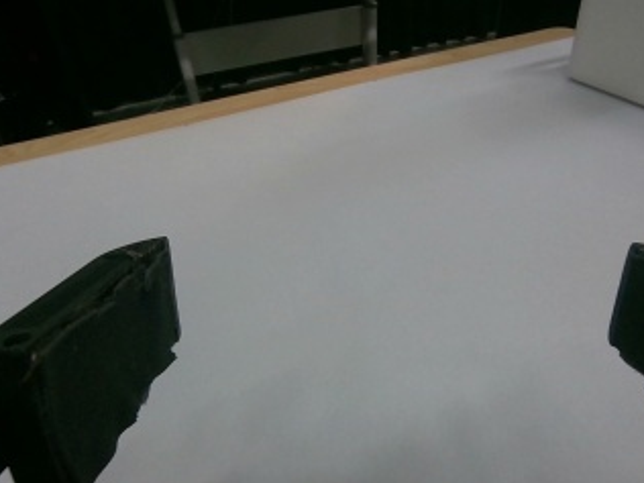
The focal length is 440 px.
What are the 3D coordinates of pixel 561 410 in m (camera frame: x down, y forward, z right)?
(0.069, 0.173, 0.098)

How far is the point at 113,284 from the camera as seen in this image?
0.073 metres

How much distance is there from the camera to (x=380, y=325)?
0.215m

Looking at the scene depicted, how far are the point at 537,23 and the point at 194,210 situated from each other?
60.74 inches

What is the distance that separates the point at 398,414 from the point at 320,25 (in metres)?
1.812

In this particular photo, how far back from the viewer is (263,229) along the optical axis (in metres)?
0.281

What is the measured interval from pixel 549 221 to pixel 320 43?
171.9 centimetres

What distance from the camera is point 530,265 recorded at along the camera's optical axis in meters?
0.237

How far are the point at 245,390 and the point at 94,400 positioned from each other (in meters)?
0.133

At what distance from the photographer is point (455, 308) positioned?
0.219m

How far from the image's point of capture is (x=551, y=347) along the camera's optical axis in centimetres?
19.7

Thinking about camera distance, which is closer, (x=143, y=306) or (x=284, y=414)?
(x=143, y=306)

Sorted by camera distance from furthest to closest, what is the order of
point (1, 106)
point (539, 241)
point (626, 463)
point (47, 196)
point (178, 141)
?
point (1, 106) → point (178, 141) → point (47, 196) → point (539, 241) → point (626, 463)

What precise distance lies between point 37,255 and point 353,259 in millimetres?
190

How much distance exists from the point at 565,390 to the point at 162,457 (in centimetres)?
16.6

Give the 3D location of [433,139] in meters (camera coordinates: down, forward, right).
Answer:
(-0.084, 0.359, 0.092)

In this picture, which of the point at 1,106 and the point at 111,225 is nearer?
the point at 111,225

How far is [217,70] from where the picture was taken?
1.687 meters

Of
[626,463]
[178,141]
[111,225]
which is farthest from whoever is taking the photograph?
[178,141]

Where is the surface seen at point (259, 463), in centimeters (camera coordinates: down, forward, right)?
(8.4, 16.9, -2.3)

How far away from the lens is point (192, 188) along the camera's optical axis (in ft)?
1.064

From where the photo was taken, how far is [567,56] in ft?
1.626

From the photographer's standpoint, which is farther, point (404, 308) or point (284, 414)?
point (404, 308)
